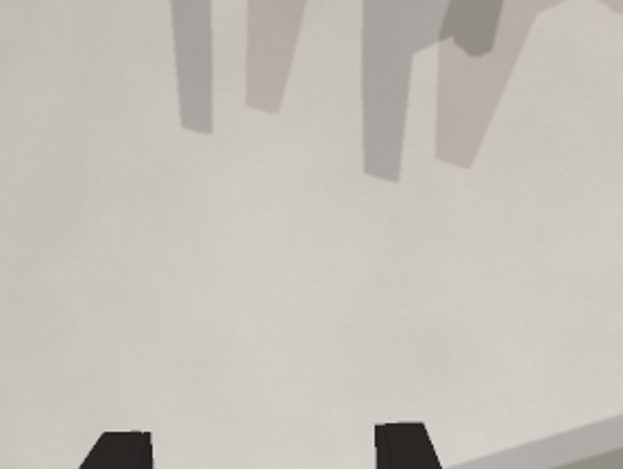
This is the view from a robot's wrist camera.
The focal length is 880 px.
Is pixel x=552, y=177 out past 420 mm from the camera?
No.
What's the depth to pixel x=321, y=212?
207 mm.
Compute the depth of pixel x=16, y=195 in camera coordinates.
233 mm.
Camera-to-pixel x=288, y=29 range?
212 mm.
